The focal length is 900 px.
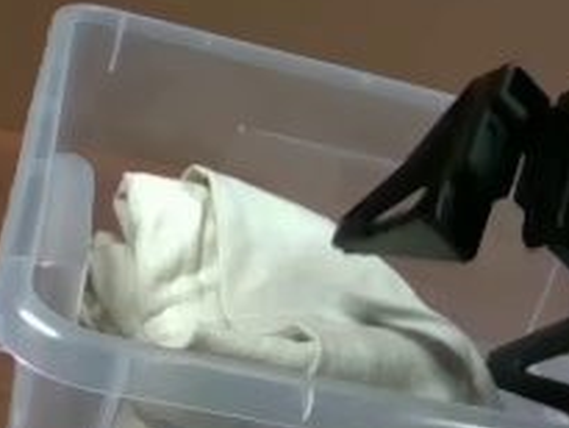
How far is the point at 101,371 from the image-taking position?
190 millimetres

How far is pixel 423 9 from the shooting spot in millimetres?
615

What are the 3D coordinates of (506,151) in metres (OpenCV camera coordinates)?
(0.067, -0.019, 0.295)

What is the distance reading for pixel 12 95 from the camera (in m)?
0.590

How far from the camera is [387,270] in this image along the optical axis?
405 millimetres

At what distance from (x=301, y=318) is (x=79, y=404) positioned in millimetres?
148

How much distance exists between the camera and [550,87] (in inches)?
25.96

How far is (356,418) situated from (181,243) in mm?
186

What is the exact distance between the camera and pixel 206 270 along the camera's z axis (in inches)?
14.42

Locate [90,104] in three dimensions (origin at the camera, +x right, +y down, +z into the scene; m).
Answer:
(-0.093, -0.052, 0.424)

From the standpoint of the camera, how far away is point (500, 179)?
293 mm

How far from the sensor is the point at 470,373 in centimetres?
34.7

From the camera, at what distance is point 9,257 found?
21.2 centimetres

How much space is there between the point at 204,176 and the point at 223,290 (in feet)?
0.263

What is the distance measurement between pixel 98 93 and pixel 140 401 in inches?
9.81

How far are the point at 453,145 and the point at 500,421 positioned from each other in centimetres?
10.2

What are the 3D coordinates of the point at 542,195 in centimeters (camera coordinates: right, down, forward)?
(7.5, -0.5, 28.2)

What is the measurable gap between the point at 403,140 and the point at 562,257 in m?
0.202
